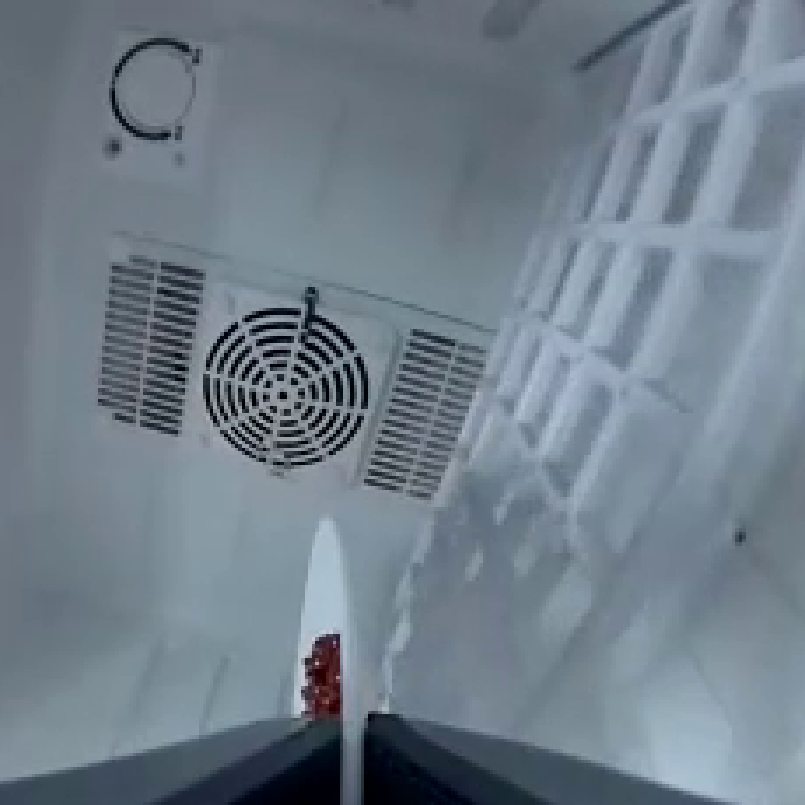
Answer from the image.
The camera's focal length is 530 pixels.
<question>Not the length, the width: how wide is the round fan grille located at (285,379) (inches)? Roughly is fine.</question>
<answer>3 in</answer>
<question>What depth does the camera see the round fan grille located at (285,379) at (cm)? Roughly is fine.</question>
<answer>25 cm</answer>
